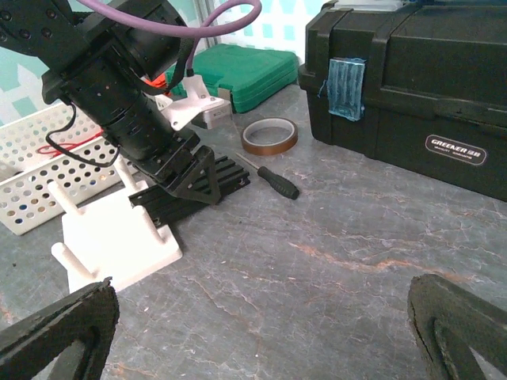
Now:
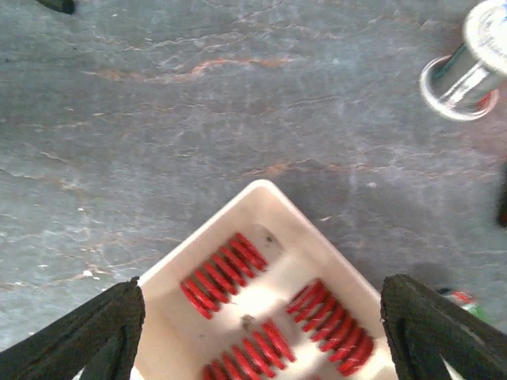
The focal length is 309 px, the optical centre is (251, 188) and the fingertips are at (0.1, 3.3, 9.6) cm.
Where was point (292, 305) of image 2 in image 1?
out of view
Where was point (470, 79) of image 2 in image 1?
out of view
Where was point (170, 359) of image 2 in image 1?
out of view
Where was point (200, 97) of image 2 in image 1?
[381, 290]
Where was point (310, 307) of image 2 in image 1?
out of view
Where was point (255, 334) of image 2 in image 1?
out of view
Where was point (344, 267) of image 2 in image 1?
out of view
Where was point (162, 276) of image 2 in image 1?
out of view
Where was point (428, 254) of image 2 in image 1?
out of view
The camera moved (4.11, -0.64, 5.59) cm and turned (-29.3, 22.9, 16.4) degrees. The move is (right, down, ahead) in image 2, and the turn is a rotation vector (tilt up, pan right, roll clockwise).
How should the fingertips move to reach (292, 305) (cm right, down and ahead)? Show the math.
Same point in image 1: out of view, so can't triangulate
Depth by eye ≈ 19.6 cm
Right of the camera = (x − centre x) × depth / focal length = (292 − 251) × 19.6 / 309 = 2.6 cm
Down from the camera = (y − centre y) × depth / focal length = (305 − 188) × 19.6 / 309 = 7.4 cm
Offset = (right, down, depth) − fingertips = (2.6, 7.4, 19.6) − (0.1, 3.3, 9.6) = (2.5, 4.1, 10.0) cm
Between the fingers? no
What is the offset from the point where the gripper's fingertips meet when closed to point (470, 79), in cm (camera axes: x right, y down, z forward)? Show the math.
Same point in image 1: out of view, so can't triangulate
Depth by eye ≈ 22.7 cm
Right of the camera ≈ 16.3 cm
Down from the camera ≈ -8.1 cm
Offset = (right, down, depth) − fingertips = (16.3, -8.1, 22.7) − (0.1, 3.3, 9.6) = (16.2, -11.4, 13.1) cm
Between the fingers? no
